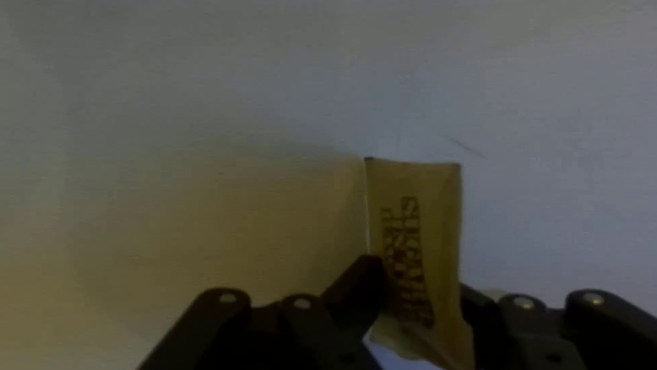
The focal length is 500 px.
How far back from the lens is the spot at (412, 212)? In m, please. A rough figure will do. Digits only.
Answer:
0.13
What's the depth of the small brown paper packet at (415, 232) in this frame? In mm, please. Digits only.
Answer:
135
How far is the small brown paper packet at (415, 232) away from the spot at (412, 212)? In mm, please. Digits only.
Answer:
5
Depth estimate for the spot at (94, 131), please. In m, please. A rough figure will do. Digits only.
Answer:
0.15
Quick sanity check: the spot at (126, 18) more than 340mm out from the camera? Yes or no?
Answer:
no
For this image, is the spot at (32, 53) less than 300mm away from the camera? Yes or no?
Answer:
yes
